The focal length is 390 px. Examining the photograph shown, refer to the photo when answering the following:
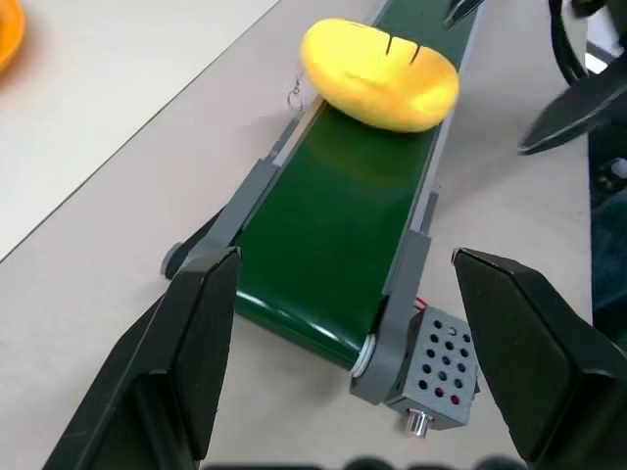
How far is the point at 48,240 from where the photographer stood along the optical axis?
0.245 metres

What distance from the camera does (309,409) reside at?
0.717 feet

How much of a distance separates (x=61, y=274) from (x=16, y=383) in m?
0.065

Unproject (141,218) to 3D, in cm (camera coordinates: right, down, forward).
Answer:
(-11.9, -1.3, 26.7)

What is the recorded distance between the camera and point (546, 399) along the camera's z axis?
0.215ft

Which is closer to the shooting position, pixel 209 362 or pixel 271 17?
pixel 209 362

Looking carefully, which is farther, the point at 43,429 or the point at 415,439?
the point at 415,439

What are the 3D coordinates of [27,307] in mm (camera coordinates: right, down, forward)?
(-163, 41, 219)

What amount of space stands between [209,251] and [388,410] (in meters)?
0.140

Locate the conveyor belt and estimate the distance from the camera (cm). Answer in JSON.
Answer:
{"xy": [333, 246], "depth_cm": 21.0}

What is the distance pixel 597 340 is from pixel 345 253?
0.490 feet

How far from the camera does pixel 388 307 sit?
0.633 ft

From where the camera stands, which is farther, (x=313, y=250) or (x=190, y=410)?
(x=313, y=250)

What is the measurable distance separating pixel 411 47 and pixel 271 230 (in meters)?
0.157

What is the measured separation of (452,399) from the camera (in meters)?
0.215

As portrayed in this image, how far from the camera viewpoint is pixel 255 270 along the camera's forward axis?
194mm

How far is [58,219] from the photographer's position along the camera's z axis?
0.254 meters

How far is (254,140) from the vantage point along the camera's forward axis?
1.072ft
